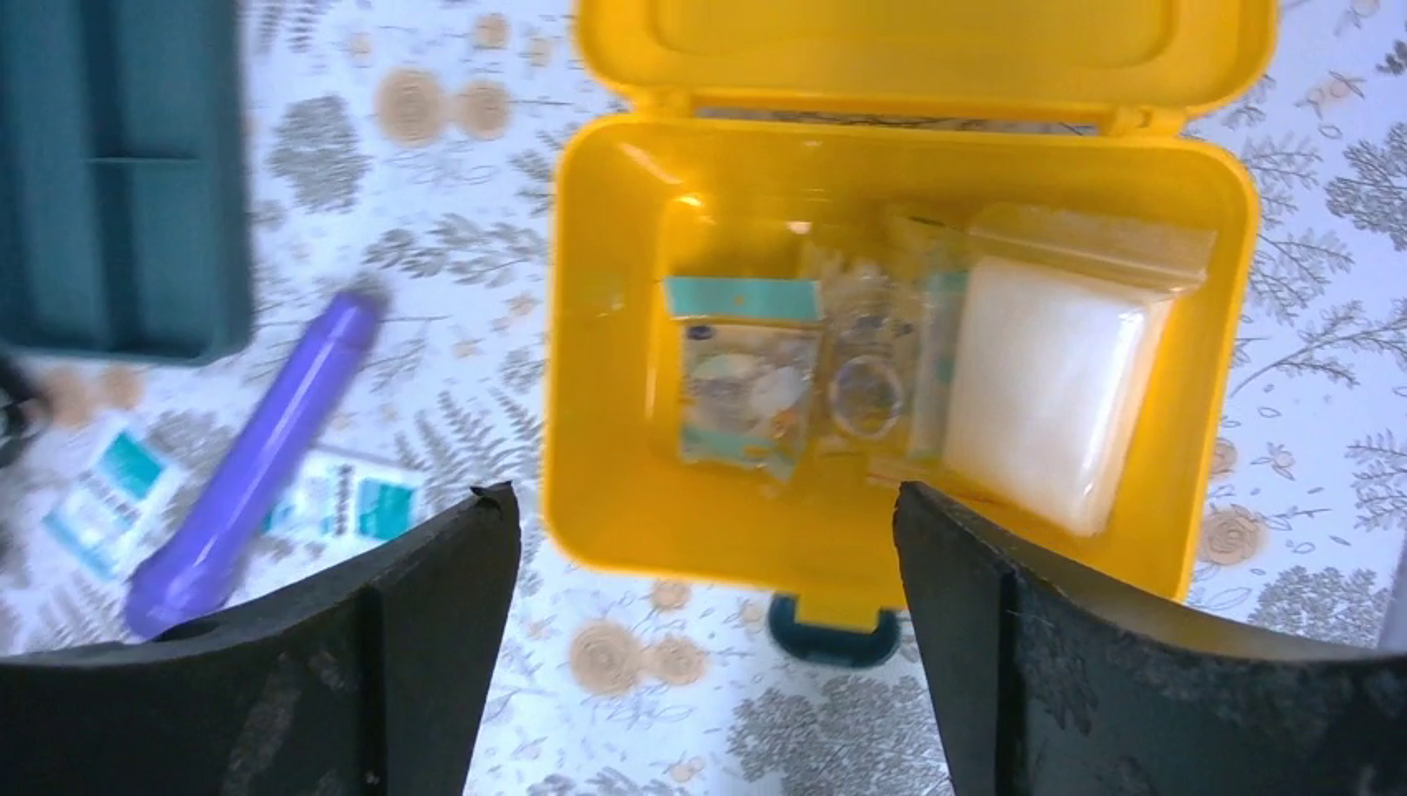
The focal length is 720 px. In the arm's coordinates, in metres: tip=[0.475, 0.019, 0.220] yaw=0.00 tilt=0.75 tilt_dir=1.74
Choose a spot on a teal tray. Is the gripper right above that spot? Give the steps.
Teal tray: pixel (125, 239)
Where the gripper would land: (774, 392)
Gap right in the image: about -0.371 m
Gap up in the image: about 0.081 m
Image right, in the arm's axes = (cos(yaw), sin(yaw)) = (cos(0.00), sin(0.00)) = (1.000, 0.000)
Image up, in the arm's axes = (-sin(yaw), cos(yaw)) = (0.000, 1.000)
Move = gap right * image right + gap up * image up = -0.371 * (1.000, 0.000) + 0.081 * (0.000, 1.000) = (-0.371, 0.081) m
New position = tip + move = (0.475, 0.019) + (-0.371, 0.081) = (0.104, 0.100) m
Distance to move = sqrt((-0.371)^2 + 0.081^2) = 0.380 m
Lined up (within 0.02 m)? 0.380 >= 0.02, so no
